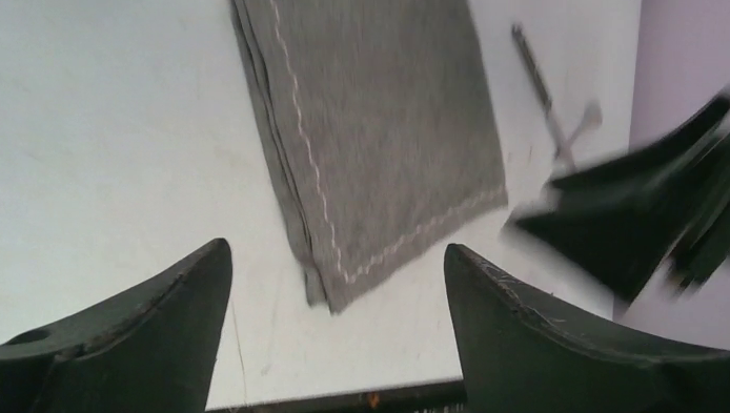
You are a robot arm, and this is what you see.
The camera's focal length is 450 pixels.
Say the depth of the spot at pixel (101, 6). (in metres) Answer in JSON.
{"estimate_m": 0.244}

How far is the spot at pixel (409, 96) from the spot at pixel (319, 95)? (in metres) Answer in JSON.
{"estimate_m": 0.103}

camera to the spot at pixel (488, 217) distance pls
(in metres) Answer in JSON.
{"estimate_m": 0.507}

